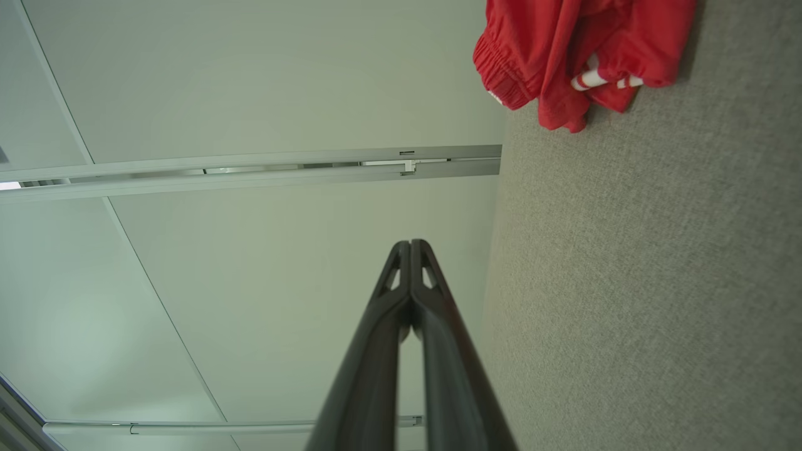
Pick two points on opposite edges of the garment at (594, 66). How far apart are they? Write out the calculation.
True size ≈ 9.6 cm
Edges: (475, 66), (677, 66)
Size in pixels = 677 - 475 = 202 px
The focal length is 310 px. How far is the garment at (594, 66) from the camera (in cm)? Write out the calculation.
Distance = focal length · true size / size in pixels = 310 · 9.6 / 202 = 14.7 cm
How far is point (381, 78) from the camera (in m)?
0.495
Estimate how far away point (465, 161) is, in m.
0.556
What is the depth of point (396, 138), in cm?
53.8
